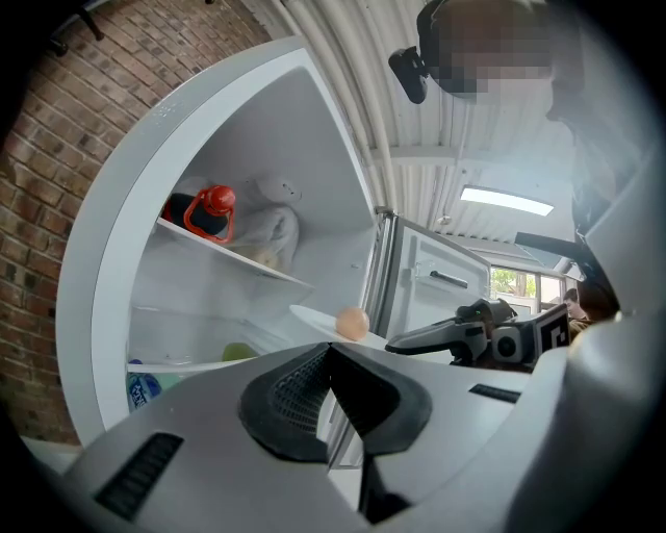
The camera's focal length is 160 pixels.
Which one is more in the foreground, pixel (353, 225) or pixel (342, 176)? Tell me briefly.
Pixel (342, 176) is in front.

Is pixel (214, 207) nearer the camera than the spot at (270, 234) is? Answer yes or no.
yes

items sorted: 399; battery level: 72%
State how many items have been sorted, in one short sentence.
399 items have been sorted.

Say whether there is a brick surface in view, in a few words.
Yes, there is.

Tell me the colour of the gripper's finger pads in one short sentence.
The gripper's finger pads are black.

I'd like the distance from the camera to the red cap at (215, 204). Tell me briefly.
That's 16.4 centimetres.

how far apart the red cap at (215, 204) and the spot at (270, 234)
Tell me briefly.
They're about 27.2 centimetres apart.

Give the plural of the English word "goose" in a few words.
The plural is "geese".

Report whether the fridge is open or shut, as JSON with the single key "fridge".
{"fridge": "open"}

